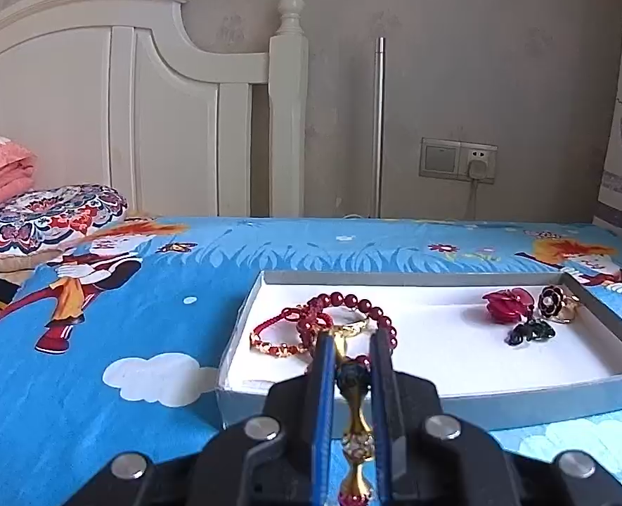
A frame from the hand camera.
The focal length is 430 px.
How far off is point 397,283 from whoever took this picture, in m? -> 0.371 m from the camera.
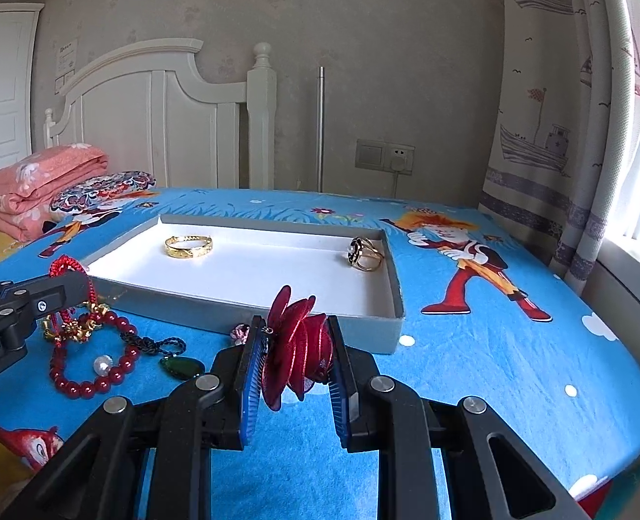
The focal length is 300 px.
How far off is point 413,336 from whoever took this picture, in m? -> 0.223 m from the camera.
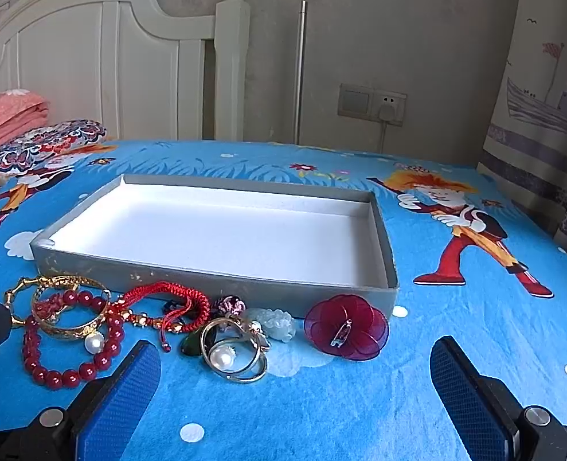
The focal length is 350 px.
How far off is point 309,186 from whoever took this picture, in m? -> 0.367 m from the camera.
